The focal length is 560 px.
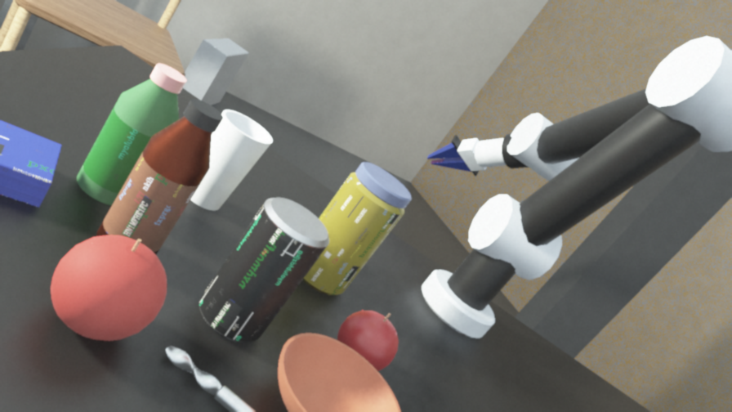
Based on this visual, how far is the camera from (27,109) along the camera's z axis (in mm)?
606

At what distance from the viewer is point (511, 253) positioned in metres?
0.795

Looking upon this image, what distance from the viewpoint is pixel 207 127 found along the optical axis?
18.44 inches

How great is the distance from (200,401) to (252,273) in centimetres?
10.7

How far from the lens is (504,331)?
95.1cm

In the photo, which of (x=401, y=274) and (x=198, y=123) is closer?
(x=198, y=123)

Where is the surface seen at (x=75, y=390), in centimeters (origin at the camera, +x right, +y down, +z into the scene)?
(-18.8, 11.9, 36.4)

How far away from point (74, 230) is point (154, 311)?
148mm

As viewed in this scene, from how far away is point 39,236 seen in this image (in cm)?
45.9

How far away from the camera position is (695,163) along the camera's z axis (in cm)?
142.7

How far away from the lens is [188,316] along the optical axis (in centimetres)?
49.0

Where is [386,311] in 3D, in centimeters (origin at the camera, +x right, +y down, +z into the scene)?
(2.7, 13.9, 73.7)

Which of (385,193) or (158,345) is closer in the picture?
(158,345)

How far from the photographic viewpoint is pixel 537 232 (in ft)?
2.549

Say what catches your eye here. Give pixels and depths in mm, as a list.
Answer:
- bottle (164, 178): 468 mm
- can (263, 270): 469 mm
- jar (356, 226): 633 mm
- cup (230, 158): 637 mm

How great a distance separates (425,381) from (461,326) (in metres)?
0.187

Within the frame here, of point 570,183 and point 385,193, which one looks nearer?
point 385,193
